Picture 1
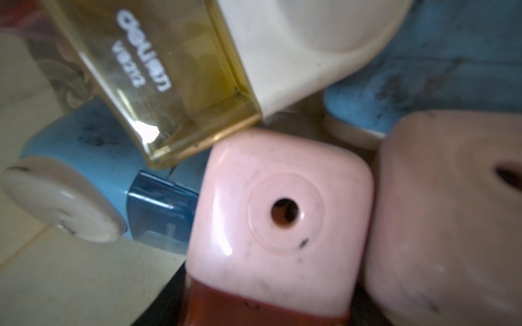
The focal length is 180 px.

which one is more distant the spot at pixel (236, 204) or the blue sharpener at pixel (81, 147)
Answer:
the blue sharpener at pixel (81, 147)
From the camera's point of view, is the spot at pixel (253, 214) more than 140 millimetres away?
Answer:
no
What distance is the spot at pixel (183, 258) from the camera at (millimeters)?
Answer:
approx. 146 millimetres
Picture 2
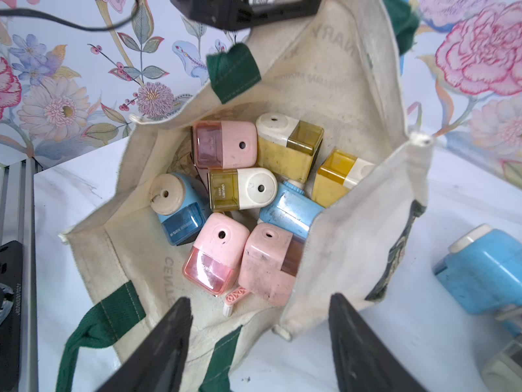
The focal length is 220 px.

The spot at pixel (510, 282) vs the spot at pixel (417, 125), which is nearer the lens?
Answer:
the spot at pixel (510, 282)
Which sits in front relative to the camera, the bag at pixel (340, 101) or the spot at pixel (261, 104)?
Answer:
the bag at pixel (340, 101)
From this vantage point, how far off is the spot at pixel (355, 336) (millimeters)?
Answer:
approx. 80 millimetres
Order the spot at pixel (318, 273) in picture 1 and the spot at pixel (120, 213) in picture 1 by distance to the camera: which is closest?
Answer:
the spot at pixel (318, 273) in picture 1
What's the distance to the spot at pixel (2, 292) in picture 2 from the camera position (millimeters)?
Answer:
approx. 284 millimetres
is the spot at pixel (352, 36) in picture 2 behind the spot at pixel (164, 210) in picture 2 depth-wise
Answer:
no
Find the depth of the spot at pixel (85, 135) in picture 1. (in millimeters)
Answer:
approx. 92 millimetres
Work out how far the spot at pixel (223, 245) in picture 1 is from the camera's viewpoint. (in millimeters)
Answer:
approx. 66 millimetres
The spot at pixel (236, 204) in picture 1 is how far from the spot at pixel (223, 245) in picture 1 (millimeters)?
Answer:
approx. 15 millimetres
